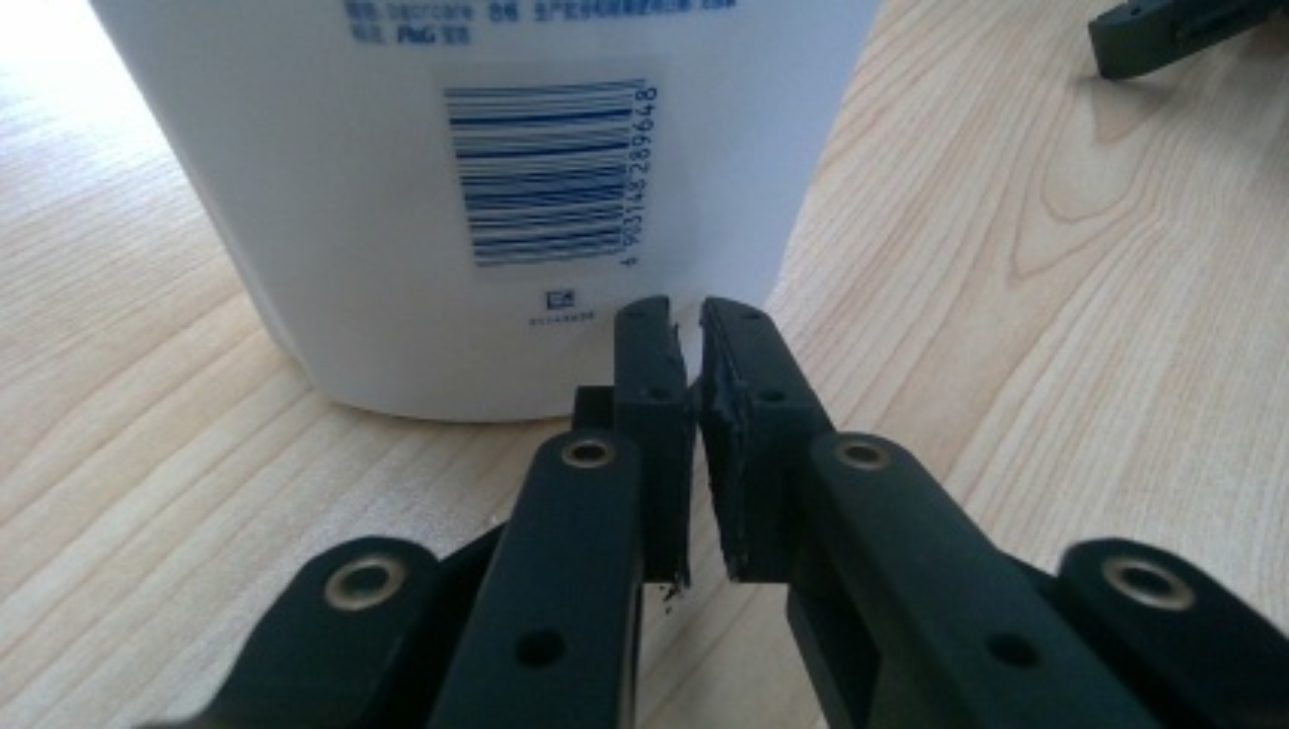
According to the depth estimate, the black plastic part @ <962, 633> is 2.3 in from the camera.
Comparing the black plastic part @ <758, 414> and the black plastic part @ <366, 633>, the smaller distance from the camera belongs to the black plastic part @ <366, 633>.
